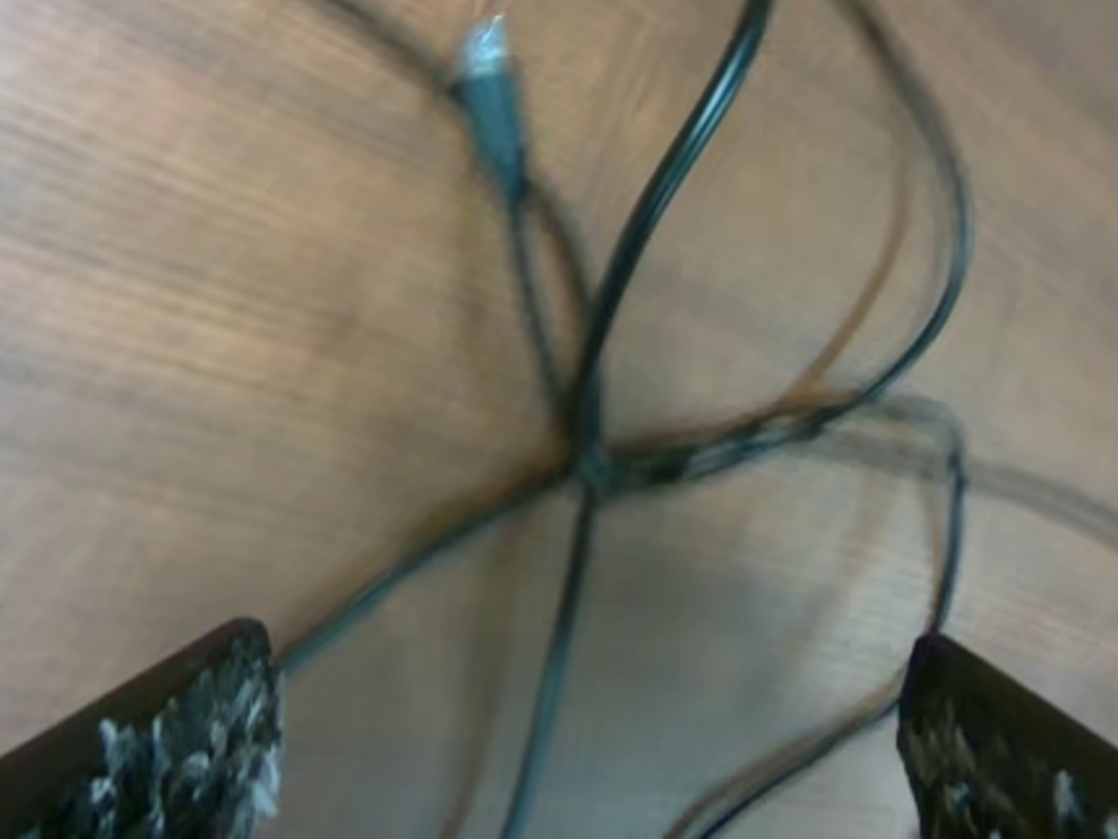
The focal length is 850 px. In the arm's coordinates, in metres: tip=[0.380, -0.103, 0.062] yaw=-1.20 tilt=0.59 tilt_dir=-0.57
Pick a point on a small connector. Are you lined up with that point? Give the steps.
Small connector: pixel (486, 84)
Going straight down, the gripper lands at: (406, 506)
Error right in the picture ≈ 0.016 m
Error up in the picture ≈ 0.080 m
Picture right, in the arm's axes = (cos(yaw), sin(yaw)) = (cos(-1.20), sin(-1.20)) = (0.362, -0.932)
Picture up, in the arm's axes = (-sin(yaw), cos(yaw)) = (0.932, 0.362)
Move = error right * picture right + error up * picture up = 0.016 * (0.362, -0.932) + 0.080 * (0.932, 0.362) = (0.080, 0.014) m
New position = tip + move = (0.380, -0.103) + (0.080, 0.014) = (0.460, -0.089) m
Length of the move = sqrt(0.080^2 + 0.014^2) = 0.081 m
Lined up (within 0.02 m)? 0.081 >= 0.02, so no
